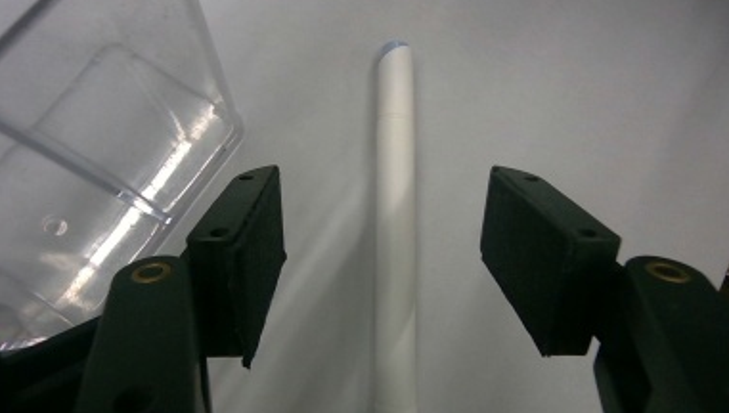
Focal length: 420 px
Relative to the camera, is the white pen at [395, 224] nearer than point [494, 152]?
yes
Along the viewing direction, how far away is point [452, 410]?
~5.2 inches
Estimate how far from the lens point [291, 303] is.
~5.3 inches
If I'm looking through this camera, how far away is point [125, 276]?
~2.7 inches
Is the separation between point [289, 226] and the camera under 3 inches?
no
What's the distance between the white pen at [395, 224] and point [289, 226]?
~1.4 inches
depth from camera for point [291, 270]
~5.4 inches
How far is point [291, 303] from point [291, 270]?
~0.4 inches
